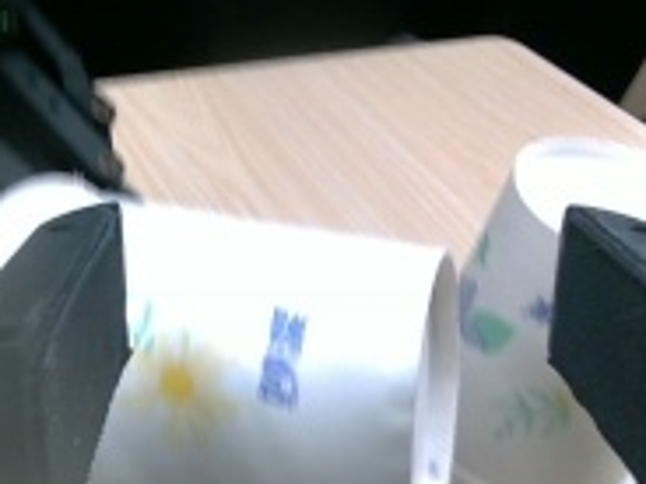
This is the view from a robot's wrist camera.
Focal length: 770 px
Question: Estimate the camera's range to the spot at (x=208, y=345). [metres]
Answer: Around 0.138 metres.

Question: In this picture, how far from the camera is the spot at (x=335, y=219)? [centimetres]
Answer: I'd say 48.1 centimetres.

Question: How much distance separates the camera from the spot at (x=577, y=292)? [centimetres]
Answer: Somewhere near 10.2 centimetres.

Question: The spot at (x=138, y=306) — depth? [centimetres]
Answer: Estimated at 14.1 centimetres.

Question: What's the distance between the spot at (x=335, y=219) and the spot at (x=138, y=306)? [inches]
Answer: Around 13.5 inches, point to point.

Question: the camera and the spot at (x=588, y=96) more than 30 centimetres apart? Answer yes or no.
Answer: Yes

